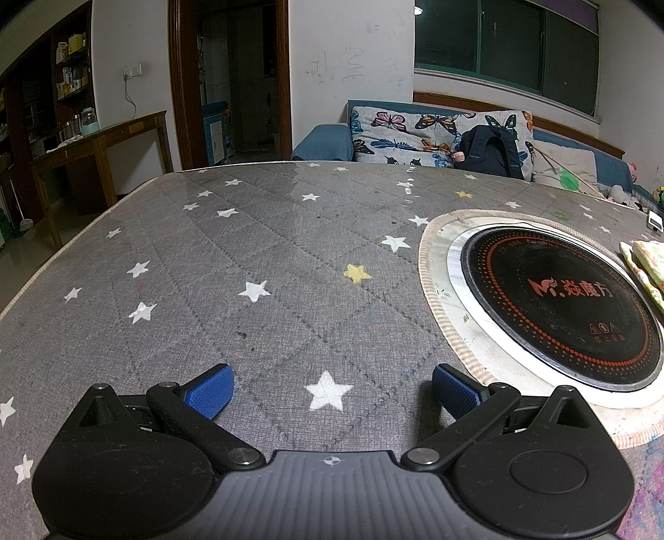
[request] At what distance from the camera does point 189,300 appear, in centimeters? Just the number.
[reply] 19.3
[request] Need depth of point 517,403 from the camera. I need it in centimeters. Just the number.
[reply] 8.1
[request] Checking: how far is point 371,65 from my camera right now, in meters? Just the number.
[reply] 1.384
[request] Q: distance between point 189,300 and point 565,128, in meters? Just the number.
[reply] 2.241
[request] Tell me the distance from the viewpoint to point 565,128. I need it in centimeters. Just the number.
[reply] 136.7
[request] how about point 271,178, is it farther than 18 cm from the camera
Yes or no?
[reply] Yes.
